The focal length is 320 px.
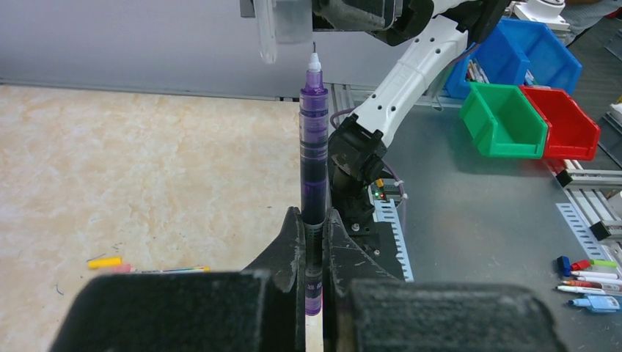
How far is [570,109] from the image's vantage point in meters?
0.715

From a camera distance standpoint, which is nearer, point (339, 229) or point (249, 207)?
point (339, 229)

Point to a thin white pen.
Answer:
(172, 270)

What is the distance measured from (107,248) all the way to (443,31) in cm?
57.5

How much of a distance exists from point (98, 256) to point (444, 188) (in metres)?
0.592

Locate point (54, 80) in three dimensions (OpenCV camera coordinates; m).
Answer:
(-0.582, -0.213, 0.697)

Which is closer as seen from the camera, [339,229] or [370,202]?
[339,229]

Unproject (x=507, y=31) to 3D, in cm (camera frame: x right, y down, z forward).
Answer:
(53.4, -40.1, 87.2)

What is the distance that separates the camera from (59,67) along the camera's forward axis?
689 mm

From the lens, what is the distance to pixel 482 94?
721mm

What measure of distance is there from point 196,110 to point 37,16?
0.338 meters

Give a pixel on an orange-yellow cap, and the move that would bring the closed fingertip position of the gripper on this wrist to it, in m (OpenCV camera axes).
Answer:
[104, 261], offset (-0.296, 0.100, 0.290)

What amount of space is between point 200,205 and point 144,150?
6.56 inches

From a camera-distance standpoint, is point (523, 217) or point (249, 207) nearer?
point (249, 207)

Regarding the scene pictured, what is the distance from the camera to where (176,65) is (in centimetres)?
70.4

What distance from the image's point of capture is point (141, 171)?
1.802 ft

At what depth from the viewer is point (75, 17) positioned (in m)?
0.611

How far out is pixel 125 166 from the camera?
55.2cm

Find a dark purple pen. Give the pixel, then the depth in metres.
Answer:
(314, 147), 0.106 metres

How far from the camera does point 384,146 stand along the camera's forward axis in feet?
1.561
